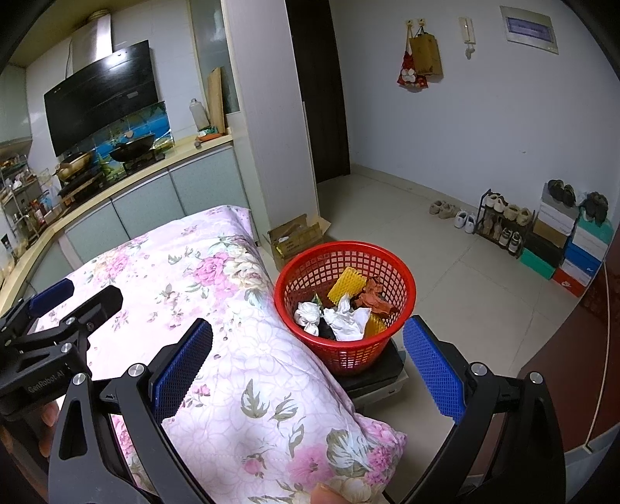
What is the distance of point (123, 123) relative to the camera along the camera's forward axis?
109.9 cm

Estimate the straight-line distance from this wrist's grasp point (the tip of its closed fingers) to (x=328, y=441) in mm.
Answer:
140

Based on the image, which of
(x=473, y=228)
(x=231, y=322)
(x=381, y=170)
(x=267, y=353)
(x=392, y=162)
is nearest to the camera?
(x=267, y=353)

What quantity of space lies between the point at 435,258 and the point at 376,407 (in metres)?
0.94

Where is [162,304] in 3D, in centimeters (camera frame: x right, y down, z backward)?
(-23.8, 8.2, -33.3)

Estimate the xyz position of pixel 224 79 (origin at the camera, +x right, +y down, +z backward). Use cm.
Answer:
(-43.2, -90.9, -93.5)

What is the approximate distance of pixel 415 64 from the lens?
3.921 feet

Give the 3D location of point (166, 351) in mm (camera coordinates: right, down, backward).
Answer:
(-55, 38, -75)

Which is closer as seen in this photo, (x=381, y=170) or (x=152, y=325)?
(x=152, y=325)

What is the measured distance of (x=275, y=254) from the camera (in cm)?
125.9

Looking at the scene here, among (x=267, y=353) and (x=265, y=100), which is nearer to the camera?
(x=267, y=353)

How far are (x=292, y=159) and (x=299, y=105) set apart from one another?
0.29 meters

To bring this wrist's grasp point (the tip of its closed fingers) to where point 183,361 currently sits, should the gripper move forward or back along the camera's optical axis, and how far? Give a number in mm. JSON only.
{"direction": "back", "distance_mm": 53}

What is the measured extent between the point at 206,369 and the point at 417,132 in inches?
82.67

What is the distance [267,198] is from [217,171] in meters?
0.35

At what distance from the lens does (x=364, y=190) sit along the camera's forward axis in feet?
7.00

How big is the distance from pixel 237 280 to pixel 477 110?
1.82m

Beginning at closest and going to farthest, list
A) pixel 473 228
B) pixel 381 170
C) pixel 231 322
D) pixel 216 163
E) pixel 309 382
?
1. pixel 309 382
2. pixel 231 322
3. pixel 216 163
4. pixel 473 228
5. pixel 381 170

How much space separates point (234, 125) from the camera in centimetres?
105.7

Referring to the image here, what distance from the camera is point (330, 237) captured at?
5.240 feet

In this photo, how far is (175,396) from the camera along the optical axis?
66 millimetres

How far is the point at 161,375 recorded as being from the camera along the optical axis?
6.3 cm

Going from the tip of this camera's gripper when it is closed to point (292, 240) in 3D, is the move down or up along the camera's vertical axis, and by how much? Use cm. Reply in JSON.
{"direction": "up", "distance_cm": 10.6}

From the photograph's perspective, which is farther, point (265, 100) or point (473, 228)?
point (473, 228)

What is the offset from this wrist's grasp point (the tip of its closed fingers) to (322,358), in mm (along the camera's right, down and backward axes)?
(20, 118, -203)

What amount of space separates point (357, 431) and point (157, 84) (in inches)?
78.16

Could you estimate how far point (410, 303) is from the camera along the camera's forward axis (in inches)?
11.66
